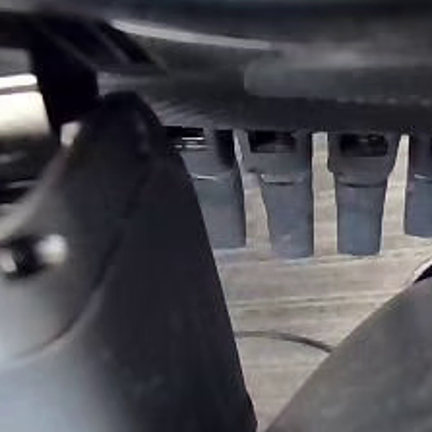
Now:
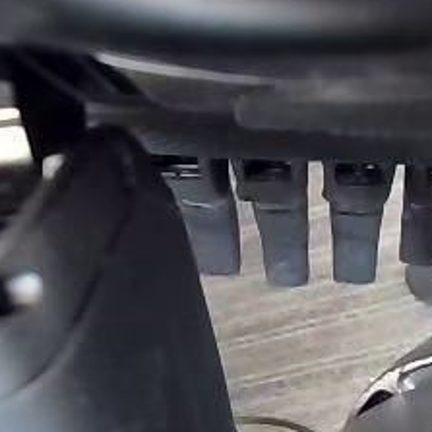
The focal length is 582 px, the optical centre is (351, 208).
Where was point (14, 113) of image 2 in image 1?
moved
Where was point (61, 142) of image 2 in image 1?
on the gripper
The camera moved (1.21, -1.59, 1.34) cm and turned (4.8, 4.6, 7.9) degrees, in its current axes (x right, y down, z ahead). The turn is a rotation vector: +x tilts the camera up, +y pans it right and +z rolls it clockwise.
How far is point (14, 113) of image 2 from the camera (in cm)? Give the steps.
Same point in image 1: it moved, so can't triangulate
Depth by eye ≈ 5.7 cm
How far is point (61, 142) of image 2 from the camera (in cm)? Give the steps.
Same point in image 1: it moves with the camera, so can't triangulate
Depth by eye ≈ 6.3 cm
